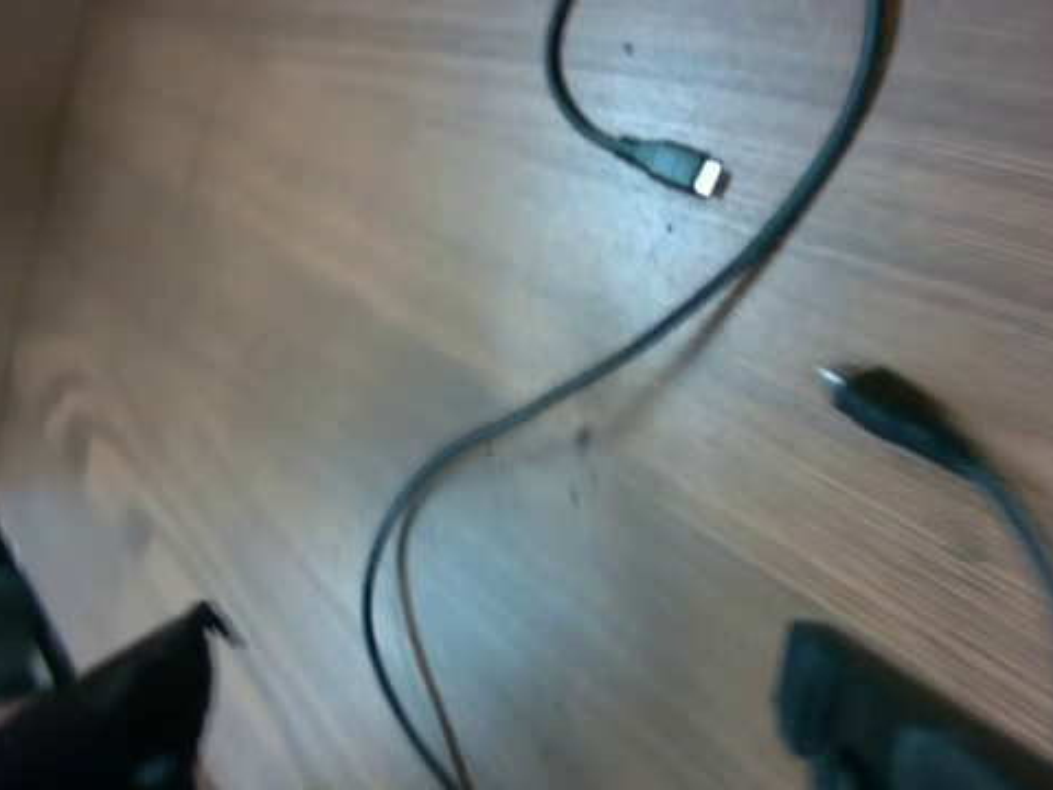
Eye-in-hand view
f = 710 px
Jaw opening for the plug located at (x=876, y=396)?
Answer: 19 millimetres.
